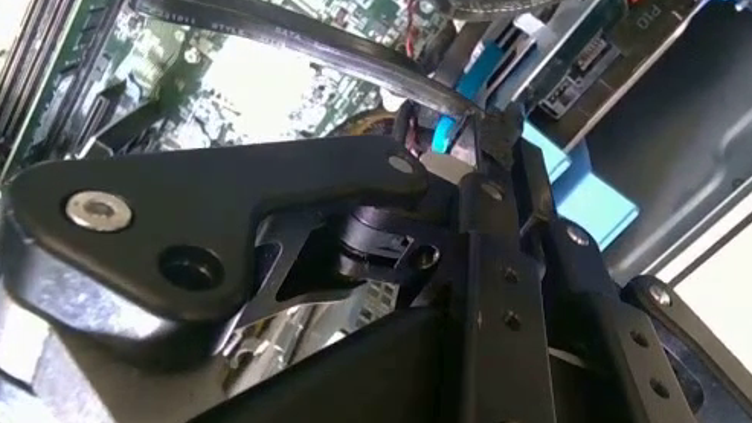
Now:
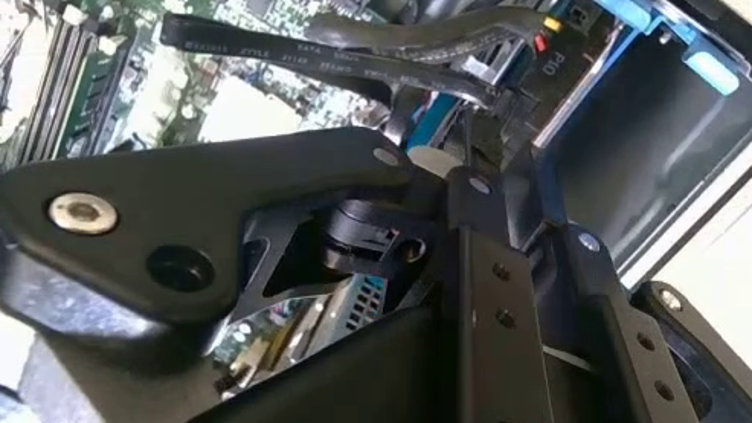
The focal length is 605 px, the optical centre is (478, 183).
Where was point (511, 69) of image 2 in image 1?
[590, 21]
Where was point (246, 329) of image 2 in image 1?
hidden
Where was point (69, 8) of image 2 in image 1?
out of view
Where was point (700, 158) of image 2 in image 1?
out of view
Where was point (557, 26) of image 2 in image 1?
out of view
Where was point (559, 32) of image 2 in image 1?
out of view
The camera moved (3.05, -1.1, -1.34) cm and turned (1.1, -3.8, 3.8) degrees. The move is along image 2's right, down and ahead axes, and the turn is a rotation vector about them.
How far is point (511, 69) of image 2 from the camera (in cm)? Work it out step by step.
In image 1: (590, 21)
Lens distortion: small
With the camera's turn undone = (590, 21) rotated by (-1.1, 3.8, -3.8) degrees = (621, 23)
Shift in x = 621 − 511 = 110 px
Pixels from centre = 621 − 478 = 143 px
Depth = (focal length × move right − pixels from centre × move ahead) / shift = (605 × 3.05 − 143 × (-1.34)) / 110 = (1845.25 − (-191.62)) / 110 = 2036.87 / 110 = 18.5 cm
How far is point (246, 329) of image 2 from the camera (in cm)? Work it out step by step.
In image 1: hidden, so can't triangulate
Depth by eye ≈ 39.7 cm
